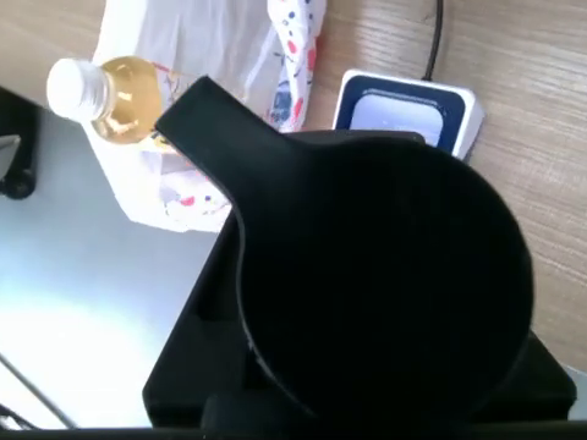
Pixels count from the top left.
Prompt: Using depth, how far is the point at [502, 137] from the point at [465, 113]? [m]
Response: 0.072

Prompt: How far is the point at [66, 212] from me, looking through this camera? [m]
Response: 1.692

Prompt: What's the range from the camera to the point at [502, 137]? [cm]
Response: 31.0

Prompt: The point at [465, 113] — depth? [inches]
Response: 10.2

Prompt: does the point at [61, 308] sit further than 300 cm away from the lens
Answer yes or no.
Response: no

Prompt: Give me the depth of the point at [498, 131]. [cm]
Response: 31.1

